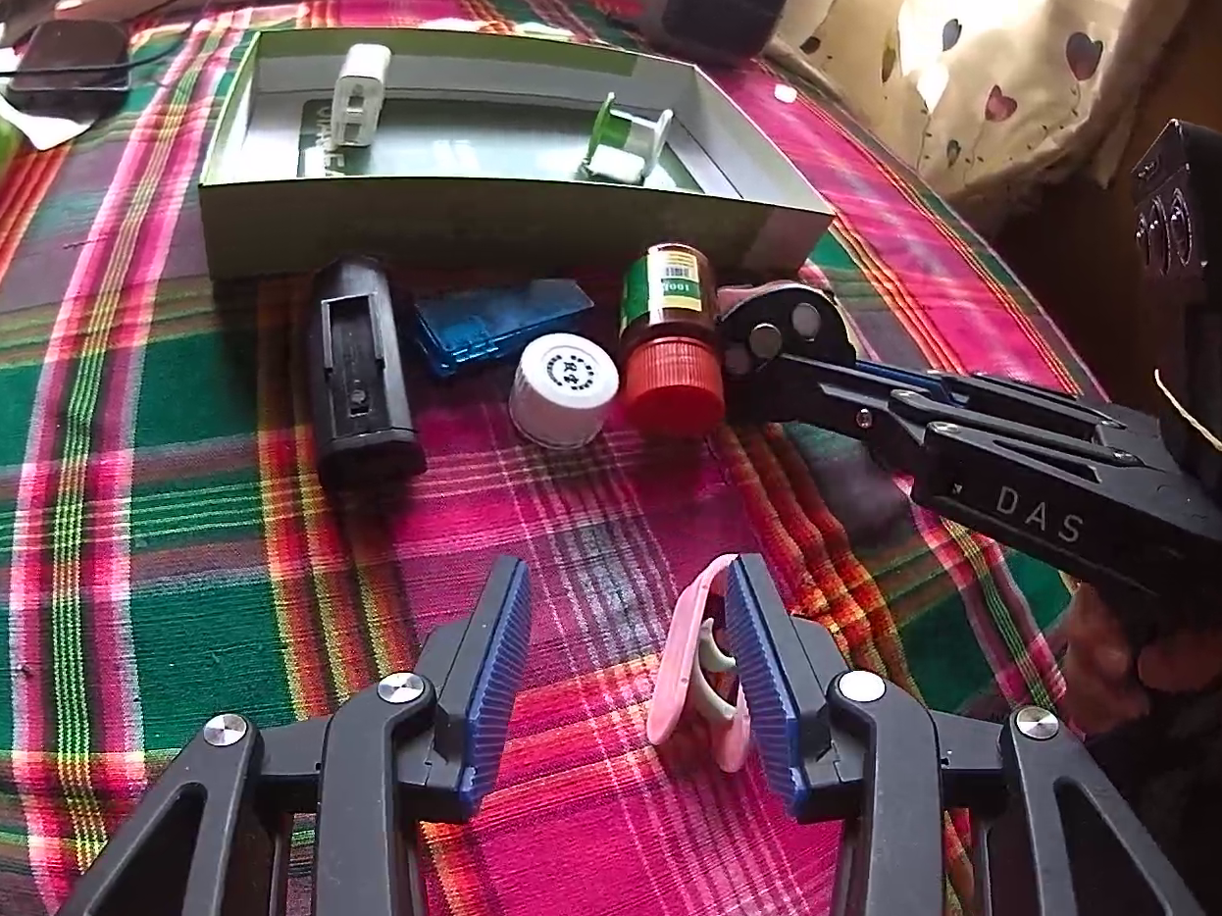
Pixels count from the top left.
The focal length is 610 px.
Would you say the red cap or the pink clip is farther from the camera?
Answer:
the red cap
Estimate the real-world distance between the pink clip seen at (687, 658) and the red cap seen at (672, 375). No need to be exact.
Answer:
7cm
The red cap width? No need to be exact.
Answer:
3cm
